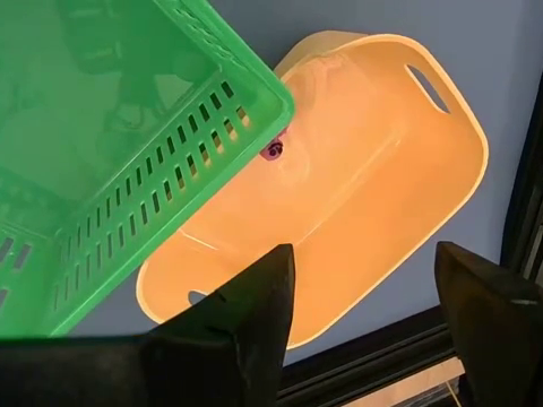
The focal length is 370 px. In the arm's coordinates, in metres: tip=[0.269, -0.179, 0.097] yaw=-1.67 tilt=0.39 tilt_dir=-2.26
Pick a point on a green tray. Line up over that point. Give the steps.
Green tray: at (130, 103)
Going straight down, the gripper lands at: (284, 135)
Offset right in the picture ≈ -0.066 m
Offset up in the picture ≈ 0.025 m
Picture right, in the arm's axes = (cos(yaw), sin(yaw)) = (cos(-1.67), sin(-1.67)) = (-0.099, -0.995)
Picture up, in the arm's axes = (-sin(yaw), cos(yaw)) = (0.995, -0.099)
Move = offset right · picture right + offset up · picture up = -0.066 · (-0.099, -0.995) + 0.025 · (0.995, -0.099) = (0.031, 0.063) m
Target = tip + move = (0.269, -0.179) + (0.031, 0.063) = (0.300, -0.116) m
Distance to move = √(0.031² + 0.063²) = 0.070 m
Lined up already (within 0.02 m)? 0.070 ≥ 0.02, so no
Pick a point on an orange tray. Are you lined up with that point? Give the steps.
Orange tray: at (373, 174)
Going straight down, the gripper lands at: (284, 135)
Offset right in the picture ≈ 0.052 m
Offset up in the picture ≈ -0.031 m
Picture right, in the arm's axes = (cos(yaw), sin(yaw)) = (cos(-1.67), sin(-1.67)) = (-0.099, -0.995)
Picture up, in the arm's axes = (-sin(yaw), cos(yaw)) = (0.995, -0.099)
Move = offset right · picture right + offset up · picture up = 0.052 · (-0.099, -0.995) + (-0.031) · (0.995, -0.099) = (-0.036, -0.049) m
Target = tip + move = (0.269, -0.179) + (-0.036, -0.049) = (0.233, -0.228) m
Distance to move = √((-0.036)² + (-0.049)²) = 0.061 m
Lined up (within 0.02 m)? 0.061 ≥ 0.02, so no
